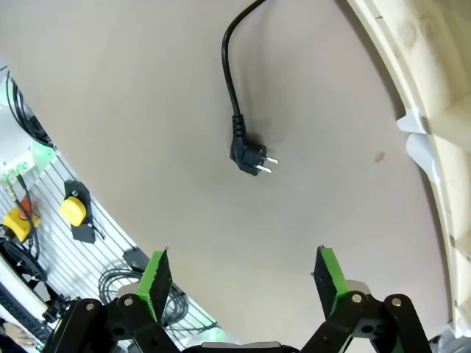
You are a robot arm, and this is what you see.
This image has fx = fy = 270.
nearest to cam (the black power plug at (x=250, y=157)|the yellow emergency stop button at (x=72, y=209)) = the black power plug
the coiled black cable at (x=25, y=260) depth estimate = 21.1 inches
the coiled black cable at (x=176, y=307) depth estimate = 24.4 inches
